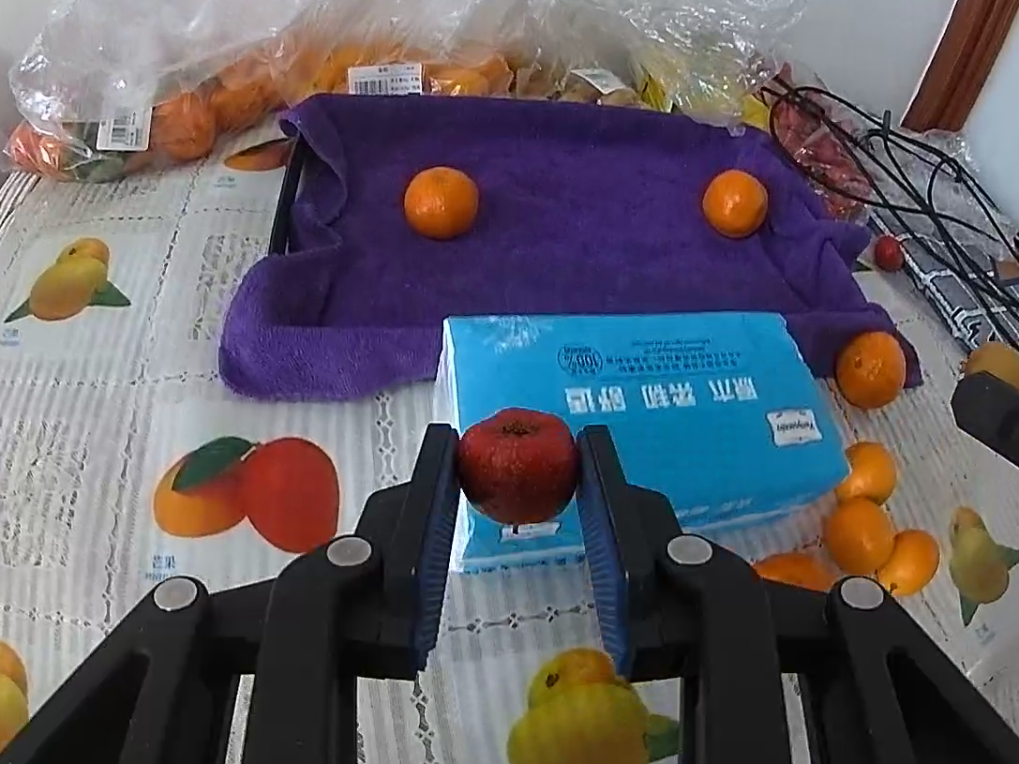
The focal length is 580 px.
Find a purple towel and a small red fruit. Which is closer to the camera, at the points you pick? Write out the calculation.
Purple towel: at (571, 225), depth ~ 34.8 cm
Small red fruit: at (516, 463), depth ~ 10.6 cm
Depths: 10.6 < 34.8
Answer: small red fruit
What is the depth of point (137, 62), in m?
0.26
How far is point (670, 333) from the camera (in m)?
0.22
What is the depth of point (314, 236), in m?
0.28
